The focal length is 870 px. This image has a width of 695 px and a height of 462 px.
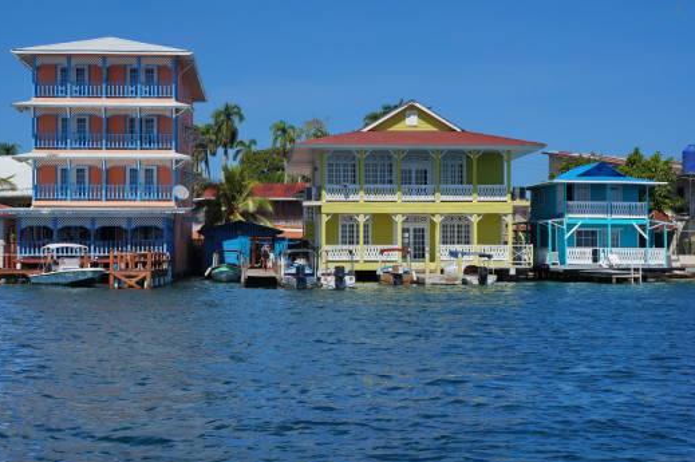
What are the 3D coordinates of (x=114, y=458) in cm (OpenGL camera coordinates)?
(-327, -319, -1227)

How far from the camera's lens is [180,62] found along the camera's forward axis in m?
47.7

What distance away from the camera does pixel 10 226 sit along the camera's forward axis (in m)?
48.3

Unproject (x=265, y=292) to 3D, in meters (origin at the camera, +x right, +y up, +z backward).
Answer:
(-3.72, -2.81, -39.87)

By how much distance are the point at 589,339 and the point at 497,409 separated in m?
9.88

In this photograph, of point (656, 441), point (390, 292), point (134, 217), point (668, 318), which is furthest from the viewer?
point (134, 217)

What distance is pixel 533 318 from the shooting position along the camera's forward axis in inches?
1148

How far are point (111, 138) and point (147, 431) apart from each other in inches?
1409

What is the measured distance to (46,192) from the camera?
152 feet

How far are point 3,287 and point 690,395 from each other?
1335 inches

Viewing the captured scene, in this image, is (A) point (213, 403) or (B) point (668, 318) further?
(B) point (668, 318)

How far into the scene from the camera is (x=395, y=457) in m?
12.5

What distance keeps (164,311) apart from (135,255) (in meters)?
12.4

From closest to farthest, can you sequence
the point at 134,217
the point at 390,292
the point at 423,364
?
the point at 423,364
the point at 390,292
the point at 134,217

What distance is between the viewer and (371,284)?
1693 inches

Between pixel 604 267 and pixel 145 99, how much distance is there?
84.6 feet

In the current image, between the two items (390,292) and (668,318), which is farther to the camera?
(390,292)

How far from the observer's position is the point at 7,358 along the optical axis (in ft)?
67.3

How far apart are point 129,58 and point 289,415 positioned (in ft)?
118

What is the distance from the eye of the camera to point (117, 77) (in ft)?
154

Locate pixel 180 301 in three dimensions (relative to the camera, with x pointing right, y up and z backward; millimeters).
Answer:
(-6620, -2806, -34552)

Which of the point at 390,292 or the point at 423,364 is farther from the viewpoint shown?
the point at 390,292

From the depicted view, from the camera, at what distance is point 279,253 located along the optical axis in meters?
47.7
